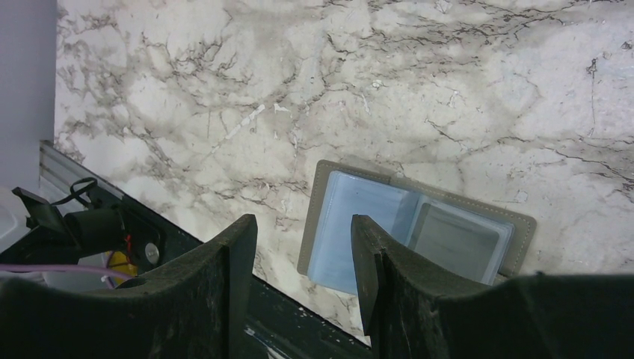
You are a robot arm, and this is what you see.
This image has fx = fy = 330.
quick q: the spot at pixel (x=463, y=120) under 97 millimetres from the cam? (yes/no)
No
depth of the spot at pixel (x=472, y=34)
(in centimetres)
Around 21.6 centimetres.
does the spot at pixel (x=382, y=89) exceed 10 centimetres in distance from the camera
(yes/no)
Yes
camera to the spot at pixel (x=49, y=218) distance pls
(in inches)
Maybe 14.7 inches.
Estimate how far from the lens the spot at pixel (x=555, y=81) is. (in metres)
About 0.196 metres from the camera.
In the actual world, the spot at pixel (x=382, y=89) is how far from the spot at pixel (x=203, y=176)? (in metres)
approx 0.227 metres
